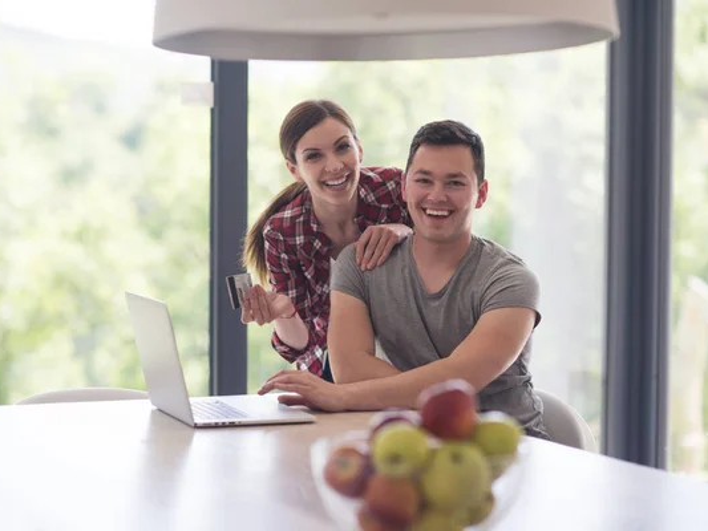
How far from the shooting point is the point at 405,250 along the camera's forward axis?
288 cm

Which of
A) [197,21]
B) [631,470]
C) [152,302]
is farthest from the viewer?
[152,302]

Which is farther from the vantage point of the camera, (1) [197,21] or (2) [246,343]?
(2) [246,343]

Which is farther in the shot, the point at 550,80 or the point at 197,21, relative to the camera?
the point at 550,80

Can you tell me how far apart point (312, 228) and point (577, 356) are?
1578 mm

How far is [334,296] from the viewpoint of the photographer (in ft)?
9.37

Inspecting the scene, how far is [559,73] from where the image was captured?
14.2ft

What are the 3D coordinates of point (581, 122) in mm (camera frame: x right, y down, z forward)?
(830, -522, 4337)

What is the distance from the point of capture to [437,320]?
2.74 meters

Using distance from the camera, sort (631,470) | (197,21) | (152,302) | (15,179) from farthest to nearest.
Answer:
(15,179), (152,302), (631,470), (197,21)

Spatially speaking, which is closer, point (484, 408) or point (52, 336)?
point (484, 408)

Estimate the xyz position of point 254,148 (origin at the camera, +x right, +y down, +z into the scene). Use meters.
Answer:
(-0.33, -0.39, 3.92)

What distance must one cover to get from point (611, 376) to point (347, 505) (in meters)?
3.26

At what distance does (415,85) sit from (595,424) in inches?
55.8

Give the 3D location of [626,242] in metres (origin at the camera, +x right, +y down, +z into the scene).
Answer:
(0.98, -0.08, 4.28)

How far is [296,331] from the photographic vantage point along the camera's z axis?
3.31 meters

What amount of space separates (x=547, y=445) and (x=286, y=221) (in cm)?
132

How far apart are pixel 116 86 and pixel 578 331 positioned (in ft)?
6.20

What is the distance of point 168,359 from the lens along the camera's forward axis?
2.36 meters

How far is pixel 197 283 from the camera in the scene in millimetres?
3902

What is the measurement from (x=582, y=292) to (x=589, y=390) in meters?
0.37

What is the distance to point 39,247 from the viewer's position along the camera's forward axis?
3699 mm

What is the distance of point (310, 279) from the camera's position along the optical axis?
10.7 ft
